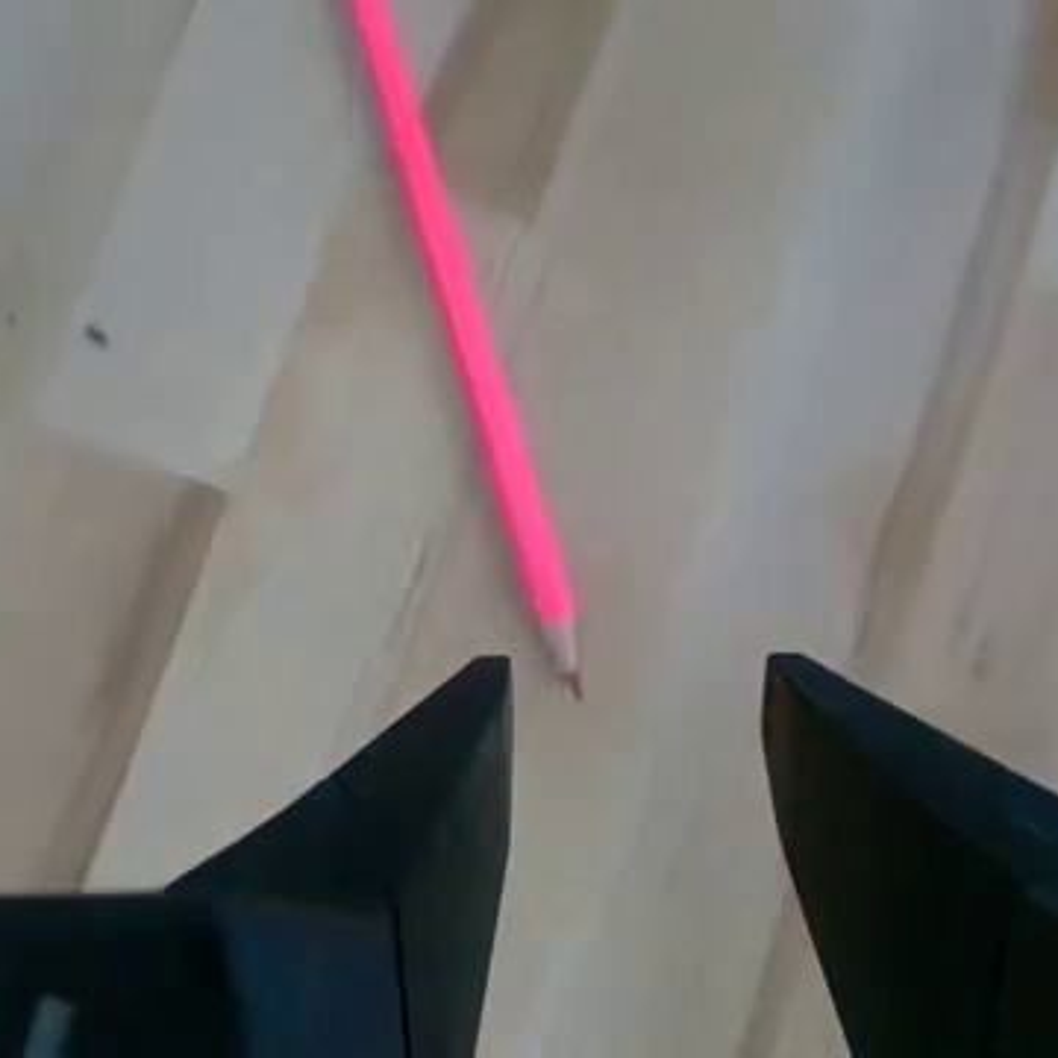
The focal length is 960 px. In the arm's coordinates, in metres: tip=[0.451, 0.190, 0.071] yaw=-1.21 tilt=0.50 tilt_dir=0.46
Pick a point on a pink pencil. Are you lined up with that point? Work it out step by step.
Pink pencil: pixel (401, 107)
Spot straight below the gripper: (637, 683)
Offset right in the image ~ -0.047 m
Offset up in the image ~ 0.114 m
Image right, in the arm's axes = (cos(yaw), sin(yaw)) = (cos(-1.21), sin(-1.21)) = (0.353, -0.936)
Image up, in the arm's axes = (-sin(yaw), cos(yaw)) = (0.936, 0.353)
Move = offset right * image right + offset up * image up = -0.047 * (0.353, -0.936) + 0.114 * (0.936, 0.353) = (0.090, 0.084) m
New position = tip + move = (0.451, 0.190) + (0.090, 0.084) = (0.541, 0.274) m
Length of the move = sqrt(0.090**2 + 0.084**2) = 0.123 m
Lined up (within 0.02 m)? 0.123 >= 0.02, so no
